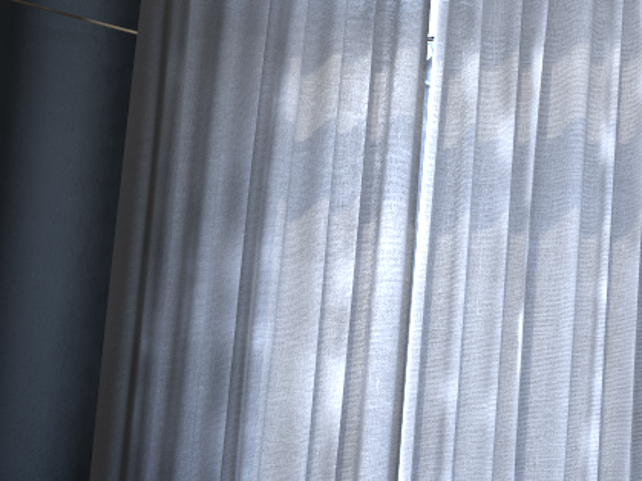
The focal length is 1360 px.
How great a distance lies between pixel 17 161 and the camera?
11.7 feet

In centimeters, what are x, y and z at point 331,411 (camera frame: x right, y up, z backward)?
(3, -39, -309)

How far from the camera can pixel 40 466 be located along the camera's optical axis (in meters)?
3.64

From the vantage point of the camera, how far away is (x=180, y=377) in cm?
340

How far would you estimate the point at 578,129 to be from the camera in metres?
2.76

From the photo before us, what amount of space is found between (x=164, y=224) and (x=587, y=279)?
129 cm

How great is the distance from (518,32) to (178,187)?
1011mm

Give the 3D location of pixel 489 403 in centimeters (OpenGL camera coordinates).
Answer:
(35, -34, -281)

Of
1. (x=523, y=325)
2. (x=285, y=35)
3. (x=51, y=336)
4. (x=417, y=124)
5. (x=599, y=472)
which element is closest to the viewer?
(x=599, y=472)

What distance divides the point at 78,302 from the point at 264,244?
2.23 ft

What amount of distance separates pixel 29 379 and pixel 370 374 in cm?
102

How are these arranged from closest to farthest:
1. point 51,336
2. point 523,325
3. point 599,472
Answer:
1. point 599,472
2. point 523,325
3. point 51,336

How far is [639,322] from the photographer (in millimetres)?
2567

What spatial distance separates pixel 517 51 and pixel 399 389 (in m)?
0.77

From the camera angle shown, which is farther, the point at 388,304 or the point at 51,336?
the point at 51,336

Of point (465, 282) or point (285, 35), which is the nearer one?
point (465, 282)

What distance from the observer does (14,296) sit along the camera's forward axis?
3570 mm

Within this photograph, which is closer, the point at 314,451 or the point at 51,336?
the point at 314,451

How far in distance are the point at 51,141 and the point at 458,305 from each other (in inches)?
51.9

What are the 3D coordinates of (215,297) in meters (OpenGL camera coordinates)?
(-0.25, -0.14, -3.32)

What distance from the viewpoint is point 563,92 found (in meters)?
2.76

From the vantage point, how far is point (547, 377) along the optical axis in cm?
270

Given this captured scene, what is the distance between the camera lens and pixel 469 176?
2917 mm
